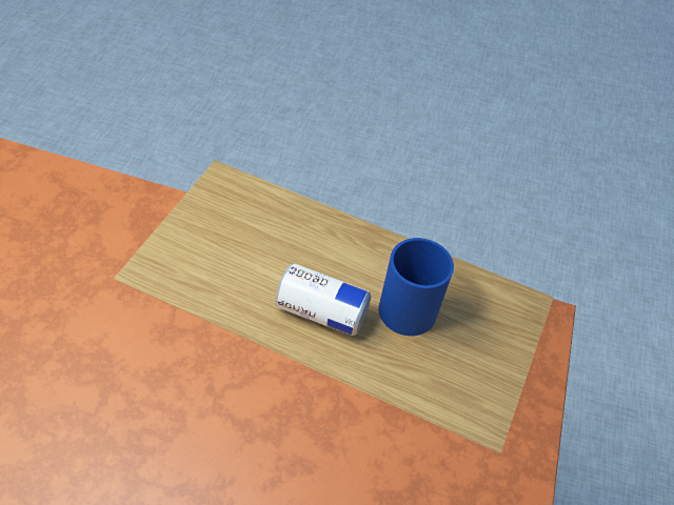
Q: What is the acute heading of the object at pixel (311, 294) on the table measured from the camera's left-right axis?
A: 21 deg.
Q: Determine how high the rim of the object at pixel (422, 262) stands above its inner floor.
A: 11 cm.
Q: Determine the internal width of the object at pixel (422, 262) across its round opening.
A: 8 cm.
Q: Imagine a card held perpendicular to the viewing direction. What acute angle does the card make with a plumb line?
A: 50 deg.
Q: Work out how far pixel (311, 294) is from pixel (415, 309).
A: 14 cm.
